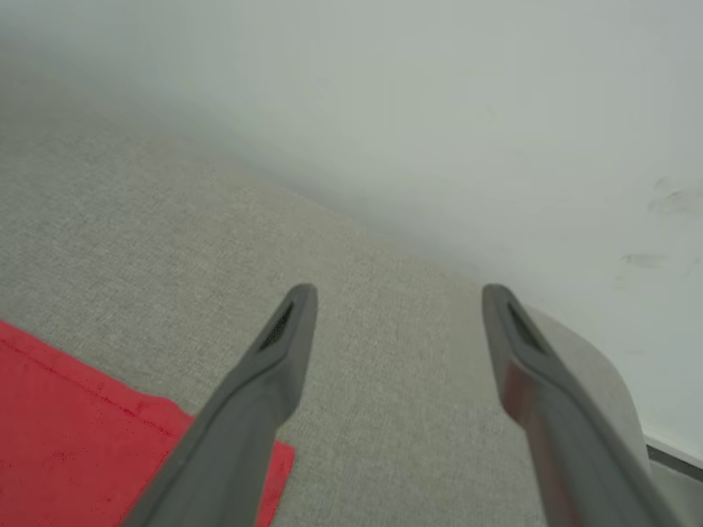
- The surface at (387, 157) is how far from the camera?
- Estimated at 51 cm.
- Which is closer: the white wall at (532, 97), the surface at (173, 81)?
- It's the white wall at (532, 97).
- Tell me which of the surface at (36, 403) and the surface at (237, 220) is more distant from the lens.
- Farther: the surface at (237, 220)
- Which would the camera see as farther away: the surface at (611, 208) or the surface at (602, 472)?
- The surface at (611, 208) is further away.
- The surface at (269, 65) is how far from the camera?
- The camera is 49 cm from the surface at (269, 65).
